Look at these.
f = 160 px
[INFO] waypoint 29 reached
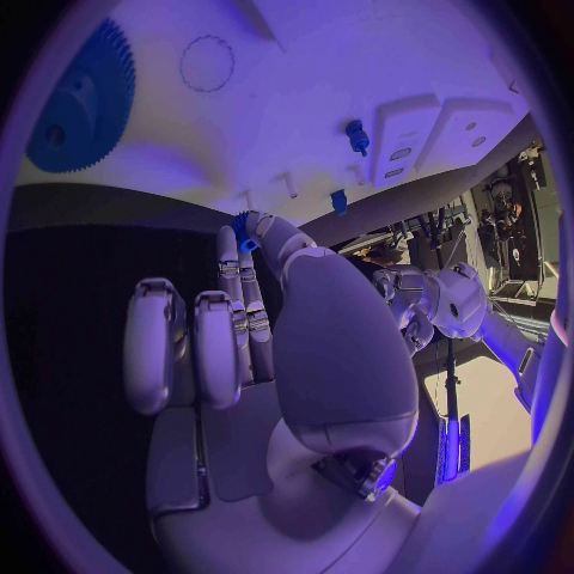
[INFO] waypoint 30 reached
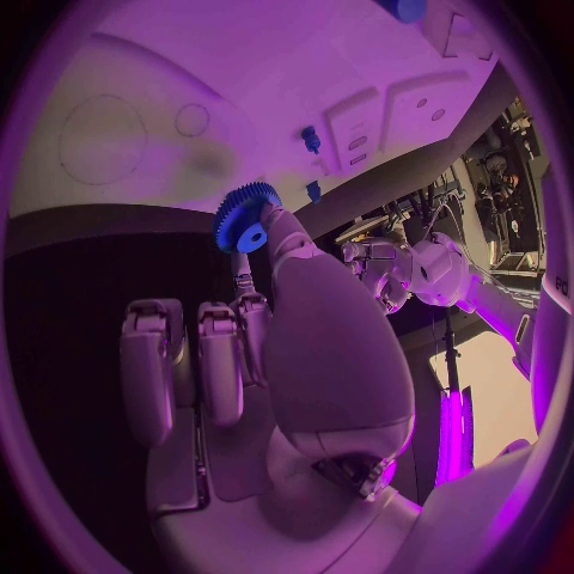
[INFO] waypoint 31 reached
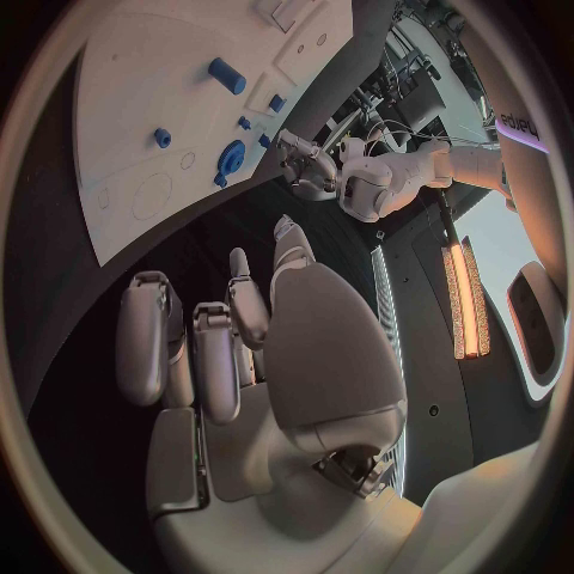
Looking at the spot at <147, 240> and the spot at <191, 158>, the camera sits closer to the spot at <191, 158>.
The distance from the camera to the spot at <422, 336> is 115.0 cm.
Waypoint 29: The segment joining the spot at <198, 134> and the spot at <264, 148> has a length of 4.6 cm.
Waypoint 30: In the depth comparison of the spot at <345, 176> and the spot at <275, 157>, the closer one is the spot at <275, 157>.
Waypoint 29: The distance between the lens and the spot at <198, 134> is 6.9 cm.
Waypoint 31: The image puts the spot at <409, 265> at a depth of 173.9 cm.
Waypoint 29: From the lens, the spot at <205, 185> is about 11.2 cm away.
